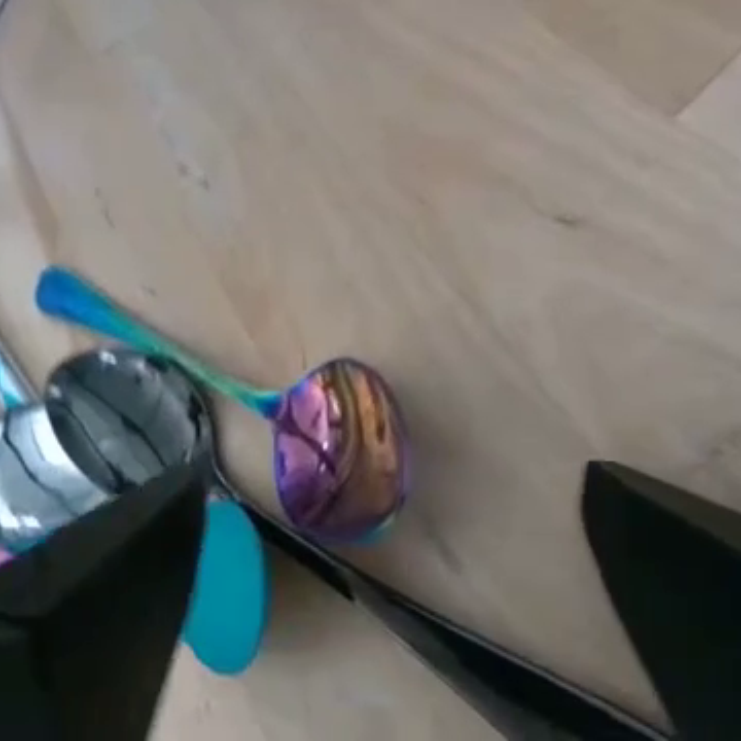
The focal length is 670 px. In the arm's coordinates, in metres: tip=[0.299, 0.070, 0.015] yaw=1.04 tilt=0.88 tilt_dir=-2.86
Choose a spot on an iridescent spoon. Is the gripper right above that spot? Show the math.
Iridescent spoon: pixel (340, 441)
Where the gripper would land: (457, 488)
Offset right in the picture ~ -0.012 m
Offset up in the picture ~ 0.008 m
Picture right, in the arm's axes = (cos(yaw), sin(yaw)) = (cos(1.04), sin(1.04)) = (0.506, 0.862)
Picture up, in the arm's axes = (-sin(yaw), cos(yaw)) = (-0.862, 0.506)
Move = offset right * picture right + offset up * picture up = -0.012 * (0.506, 0.862) + 0.008 * (-0.862, 0.506) = (-0.013, -0.006) m
Target = tip + move = (0.299, 0.070) + (-0.013, -0.006) = (0.286, 0.064) m
Distance to move = sqrt((-0.013)**2 + (-0.006)**2) = 0.014 m
Lined up (within 0.02 m)? 0.014 < 0.02, so yes
